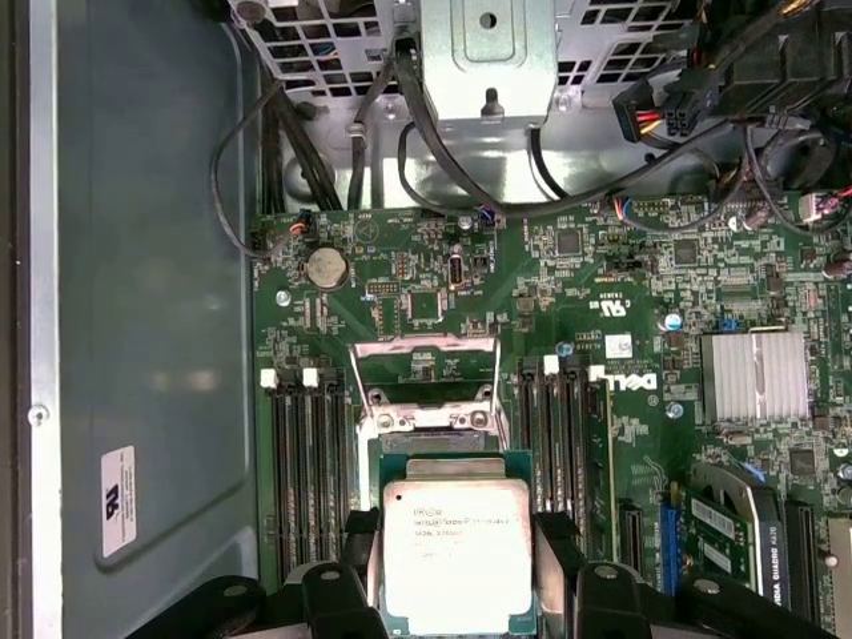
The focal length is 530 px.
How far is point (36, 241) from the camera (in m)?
0.123
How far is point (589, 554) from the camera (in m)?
0.258
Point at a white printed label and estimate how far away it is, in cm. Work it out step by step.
Location: (120, 462)
Edge pixels: (117, 450), (119, 548)
Span in pixels = sqrt((119 - 117)^2 + (548 - 450)^2) = 98 px
Actual span: about 3.0 cm
Distance = focal length * actual span / span in pixels = 530 * 3.0 / 98 = 16.2 cm
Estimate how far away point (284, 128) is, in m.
0.281
